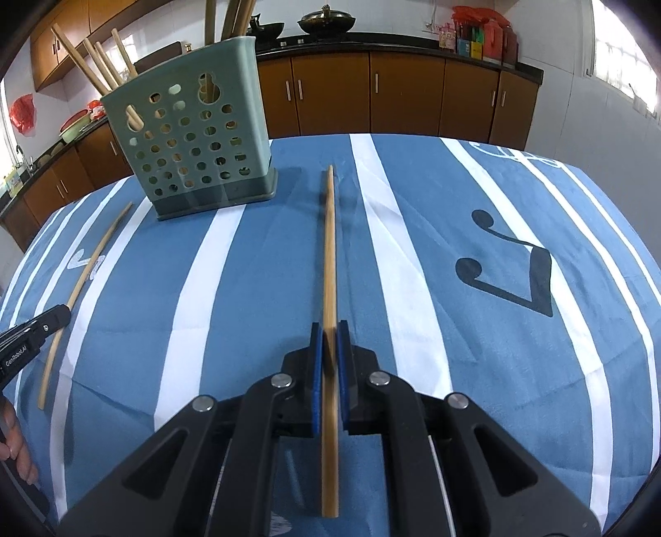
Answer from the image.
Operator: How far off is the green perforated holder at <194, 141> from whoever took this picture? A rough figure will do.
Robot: The depth is 163 millimetres.
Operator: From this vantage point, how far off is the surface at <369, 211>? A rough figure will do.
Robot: 198 millimetres, roughly.
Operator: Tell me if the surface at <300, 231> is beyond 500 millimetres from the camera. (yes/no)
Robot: no
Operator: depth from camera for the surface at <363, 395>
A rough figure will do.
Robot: It's about 75 millimetres away.
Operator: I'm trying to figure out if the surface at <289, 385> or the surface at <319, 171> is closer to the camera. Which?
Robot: The surface at <289, 385> is nearer the lens.
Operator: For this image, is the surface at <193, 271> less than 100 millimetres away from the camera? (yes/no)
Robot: no
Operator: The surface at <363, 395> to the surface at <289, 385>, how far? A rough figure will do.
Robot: About 24 millimetres.
